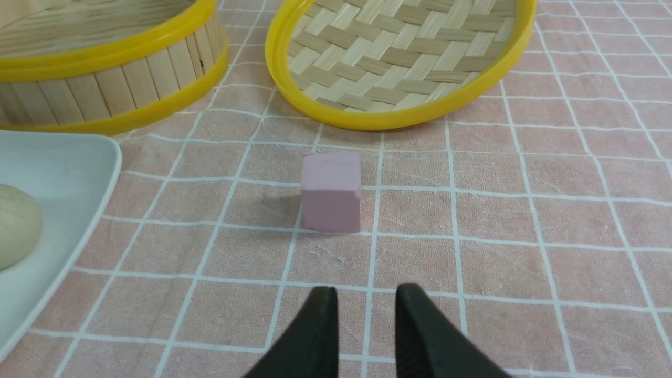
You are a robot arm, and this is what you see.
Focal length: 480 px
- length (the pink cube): 0.05 metres
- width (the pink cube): 0.03 metres
